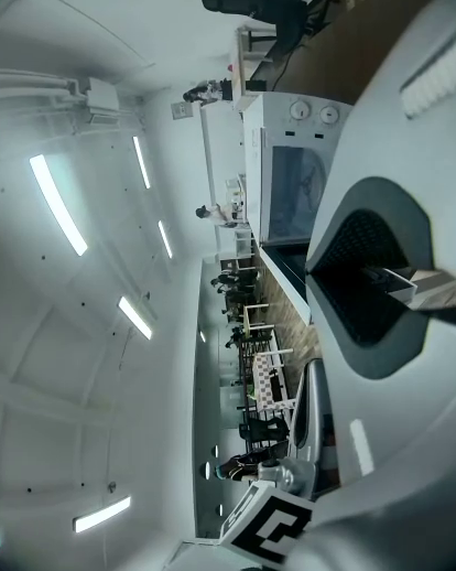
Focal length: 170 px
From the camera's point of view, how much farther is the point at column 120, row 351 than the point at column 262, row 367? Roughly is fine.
about 0.4 m
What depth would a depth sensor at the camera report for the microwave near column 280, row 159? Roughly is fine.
about 0.4 m
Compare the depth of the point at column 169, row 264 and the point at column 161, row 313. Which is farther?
the point at column 169, row 264
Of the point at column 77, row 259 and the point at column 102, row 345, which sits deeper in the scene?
the point at column 102, row 345
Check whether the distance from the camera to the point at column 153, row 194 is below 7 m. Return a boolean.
true
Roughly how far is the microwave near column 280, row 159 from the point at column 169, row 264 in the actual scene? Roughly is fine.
about 6.0 m
